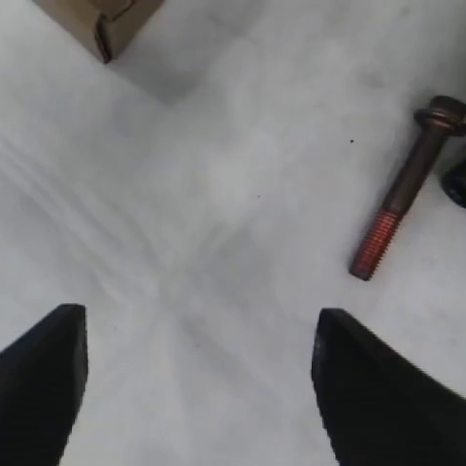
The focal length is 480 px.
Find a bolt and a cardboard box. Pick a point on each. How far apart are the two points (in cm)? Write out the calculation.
Bolt: at (441, 120), depth: about 17.9 cm
Cardboard box: at (104, 24), depth: about 14.4 cm
Gap across the image: about 12.0 cm
Depth gap = 17.9 - 14.4 = 3.5 cm
Distance = sqrt(gap across the image^2 + depth gap^2) = sqrt(12.0^2 + 3.5^2) = 12.5 cm
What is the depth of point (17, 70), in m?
0.17
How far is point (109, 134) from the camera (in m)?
0.18
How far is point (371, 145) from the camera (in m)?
0.19
